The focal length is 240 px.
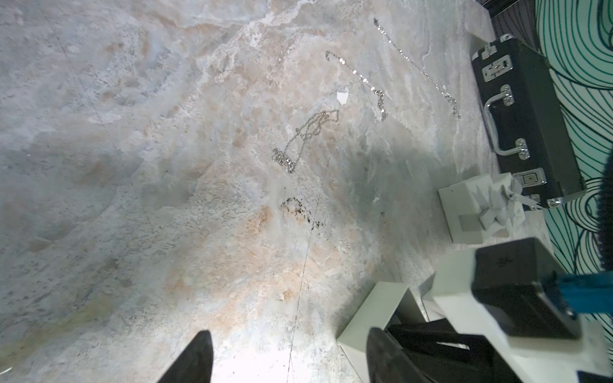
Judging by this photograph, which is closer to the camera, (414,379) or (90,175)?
(414,379)

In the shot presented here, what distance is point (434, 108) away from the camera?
0.38 meters

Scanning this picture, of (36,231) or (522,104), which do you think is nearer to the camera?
(36,231)

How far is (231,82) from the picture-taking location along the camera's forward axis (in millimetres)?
202

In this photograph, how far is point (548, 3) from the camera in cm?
60.0

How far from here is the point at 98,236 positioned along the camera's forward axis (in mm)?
133

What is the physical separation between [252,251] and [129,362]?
0.09 m

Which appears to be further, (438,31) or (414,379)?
(438,31)

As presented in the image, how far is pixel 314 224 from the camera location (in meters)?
0.22

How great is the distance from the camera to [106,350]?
125 mm

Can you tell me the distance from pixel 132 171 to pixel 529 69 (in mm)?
621

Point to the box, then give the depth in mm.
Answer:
(372, 315), 218 mm

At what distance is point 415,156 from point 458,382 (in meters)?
0.24

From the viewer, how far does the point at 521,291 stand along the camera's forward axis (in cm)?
11.0

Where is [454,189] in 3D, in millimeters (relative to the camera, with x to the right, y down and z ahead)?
(188, -2, 326)

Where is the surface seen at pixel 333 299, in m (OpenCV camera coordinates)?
(0.023, 0.090, 0.214)

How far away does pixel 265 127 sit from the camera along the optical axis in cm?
21.1

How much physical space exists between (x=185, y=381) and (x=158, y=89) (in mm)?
173
